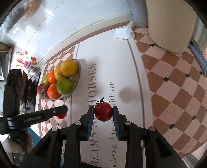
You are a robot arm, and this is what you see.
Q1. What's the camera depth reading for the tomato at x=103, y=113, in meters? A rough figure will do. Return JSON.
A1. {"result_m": 0.11}

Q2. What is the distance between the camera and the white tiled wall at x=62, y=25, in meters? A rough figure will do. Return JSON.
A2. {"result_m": 0.26}

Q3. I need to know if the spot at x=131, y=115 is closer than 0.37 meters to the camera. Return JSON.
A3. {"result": true}

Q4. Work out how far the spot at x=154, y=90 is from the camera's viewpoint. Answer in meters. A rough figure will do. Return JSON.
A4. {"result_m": 0.16}

